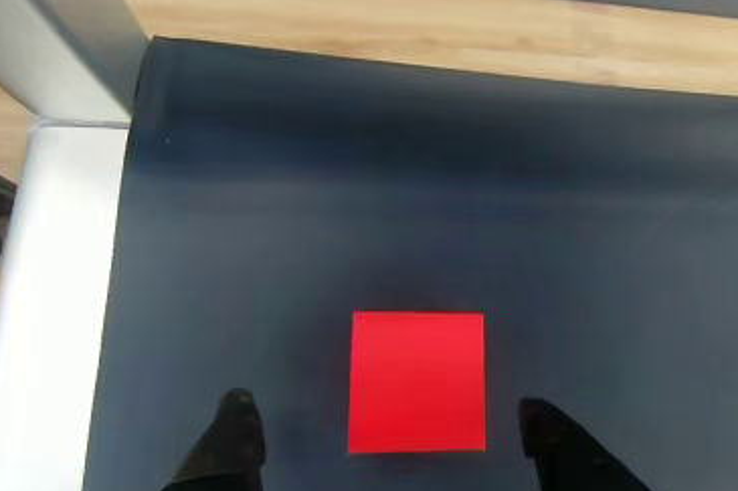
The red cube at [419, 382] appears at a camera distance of 10.9 centimetres.
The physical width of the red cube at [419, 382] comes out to 2.9 centimetres.
